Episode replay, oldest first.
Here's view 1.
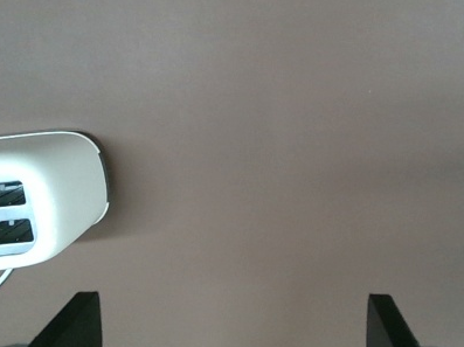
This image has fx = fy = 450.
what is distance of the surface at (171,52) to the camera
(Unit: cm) About 60.2 centimeters.
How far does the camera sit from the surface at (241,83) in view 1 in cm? Somewhere near 60.5 centimeters.
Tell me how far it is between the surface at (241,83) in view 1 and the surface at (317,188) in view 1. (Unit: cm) Straight line: 18.0 centimeters.
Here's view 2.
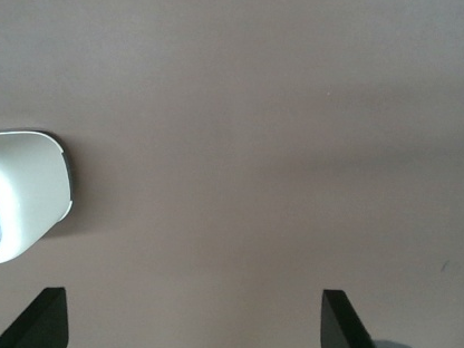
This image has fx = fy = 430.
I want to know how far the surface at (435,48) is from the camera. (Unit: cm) I'd estimate 58.1 centimeters.
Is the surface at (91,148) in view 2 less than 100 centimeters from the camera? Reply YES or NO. YES
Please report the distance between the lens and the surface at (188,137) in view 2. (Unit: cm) Maybe 60.3 centimeters.
